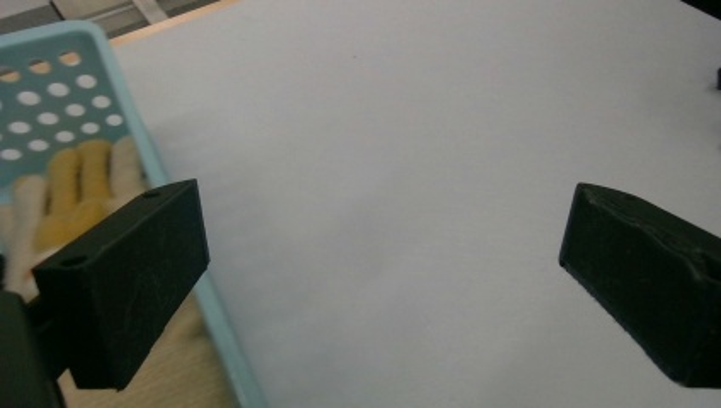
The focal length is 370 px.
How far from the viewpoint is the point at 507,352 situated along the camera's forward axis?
0.207 metres

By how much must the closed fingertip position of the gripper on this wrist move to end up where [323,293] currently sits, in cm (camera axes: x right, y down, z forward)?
(-3.2, 5.0, 10.6)

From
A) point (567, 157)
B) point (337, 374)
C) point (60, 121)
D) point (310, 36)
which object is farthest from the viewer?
point (310, 36)

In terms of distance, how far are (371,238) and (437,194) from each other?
5.9 cm

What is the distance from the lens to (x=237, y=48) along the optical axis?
32.1cm

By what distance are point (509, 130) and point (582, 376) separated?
0.179m

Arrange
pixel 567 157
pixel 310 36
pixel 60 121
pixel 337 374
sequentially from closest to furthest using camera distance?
pixel 337 374
pixel 60 121
pixel 567 157
pixel 310 36

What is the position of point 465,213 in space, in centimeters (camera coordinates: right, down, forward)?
(7.1, 0.6, 25.1)

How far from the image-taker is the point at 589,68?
0.338 metres

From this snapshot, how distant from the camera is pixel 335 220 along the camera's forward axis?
0.794 feet

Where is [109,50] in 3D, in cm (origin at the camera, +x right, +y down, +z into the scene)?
(-13.0, -8.0, 19.0)

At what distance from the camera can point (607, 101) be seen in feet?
1.042

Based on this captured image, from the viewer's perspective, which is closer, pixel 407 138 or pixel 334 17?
pixel 407 138

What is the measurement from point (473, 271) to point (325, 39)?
0.241 m

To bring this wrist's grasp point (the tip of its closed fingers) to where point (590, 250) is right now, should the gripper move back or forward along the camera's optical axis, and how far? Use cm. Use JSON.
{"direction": "back", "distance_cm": 3.0}

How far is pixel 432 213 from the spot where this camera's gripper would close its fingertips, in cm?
14.3

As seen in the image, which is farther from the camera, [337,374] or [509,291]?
[509,291]

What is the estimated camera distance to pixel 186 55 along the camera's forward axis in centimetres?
31.3

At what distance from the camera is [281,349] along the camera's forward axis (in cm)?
20.1

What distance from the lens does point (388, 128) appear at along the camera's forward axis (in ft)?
0.936

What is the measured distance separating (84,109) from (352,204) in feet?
0.582

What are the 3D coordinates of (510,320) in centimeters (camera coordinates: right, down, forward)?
(8.8, 6.8, 21.7)

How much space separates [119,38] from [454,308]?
35.0cm

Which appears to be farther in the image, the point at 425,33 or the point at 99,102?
the point at 425,33

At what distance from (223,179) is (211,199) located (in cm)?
1.7

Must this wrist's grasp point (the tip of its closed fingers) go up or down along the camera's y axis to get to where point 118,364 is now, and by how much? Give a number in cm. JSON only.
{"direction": "down", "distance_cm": 2.6}

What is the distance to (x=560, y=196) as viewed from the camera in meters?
0.264
